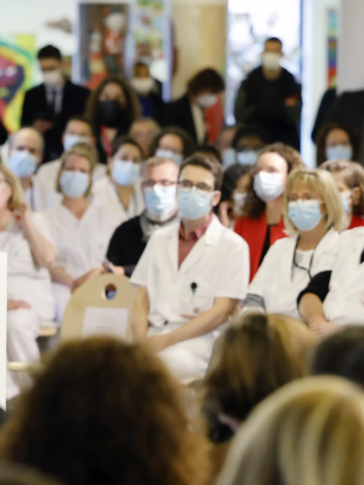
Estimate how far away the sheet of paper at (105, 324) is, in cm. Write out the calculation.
Endpoints: (82, 322), (128, 322)
Actual span ≈ 22.5 cm
Apparent span = 128 − 82 = 46 px
Focal length ≈ 1930 px
Distance = focal length × actual span ÷ apparent span = 1930 × 22.5 ÷ 46 = 944.0 cm
